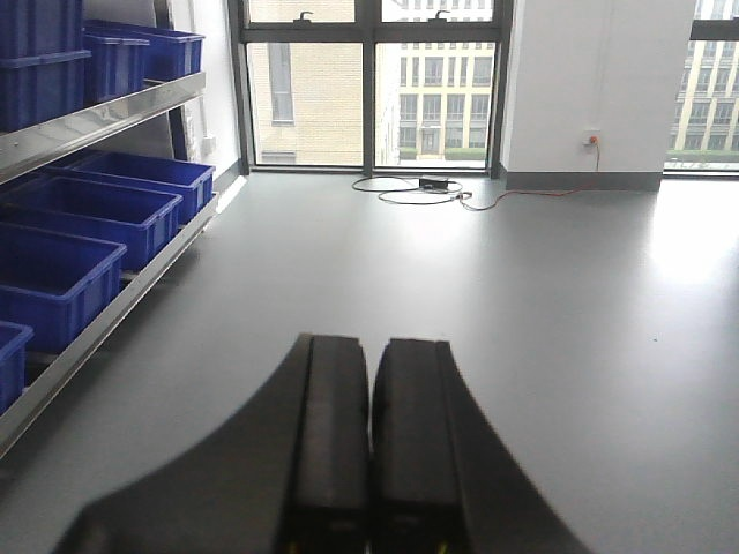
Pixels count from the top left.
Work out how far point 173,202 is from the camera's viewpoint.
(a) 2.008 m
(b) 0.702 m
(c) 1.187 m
(a)
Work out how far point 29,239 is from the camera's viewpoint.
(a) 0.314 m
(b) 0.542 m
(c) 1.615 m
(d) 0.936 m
(c)
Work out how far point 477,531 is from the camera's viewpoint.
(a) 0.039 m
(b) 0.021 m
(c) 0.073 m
(c)
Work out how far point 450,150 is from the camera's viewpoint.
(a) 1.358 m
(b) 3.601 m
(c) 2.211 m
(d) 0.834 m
(b)
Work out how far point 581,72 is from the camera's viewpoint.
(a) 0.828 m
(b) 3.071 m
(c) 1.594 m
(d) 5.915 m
(b)
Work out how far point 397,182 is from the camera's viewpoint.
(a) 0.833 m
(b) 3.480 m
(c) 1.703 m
(b)
